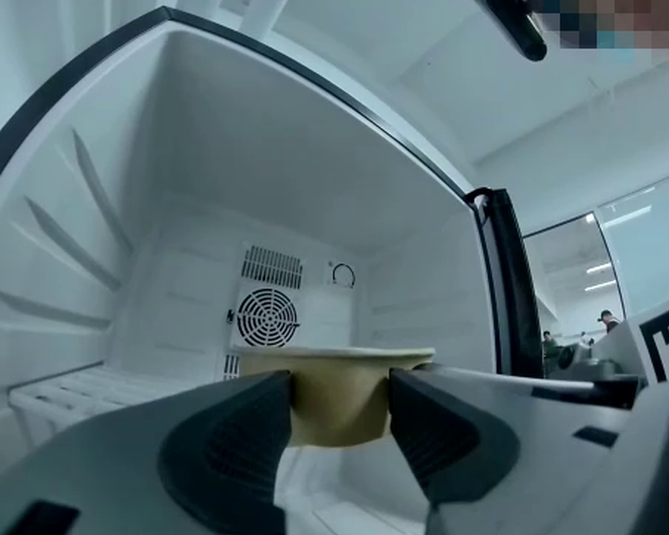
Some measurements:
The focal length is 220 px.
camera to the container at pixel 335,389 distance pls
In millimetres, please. 88 mm.
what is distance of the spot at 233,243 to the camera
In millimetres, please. 287 mm.
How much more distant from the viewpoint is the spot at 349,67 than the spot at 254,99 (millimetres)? 1215 mm.
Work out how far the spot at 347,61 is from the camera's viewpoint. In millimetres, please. 1320 mm.
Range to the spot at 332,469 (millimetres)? 274 mm.
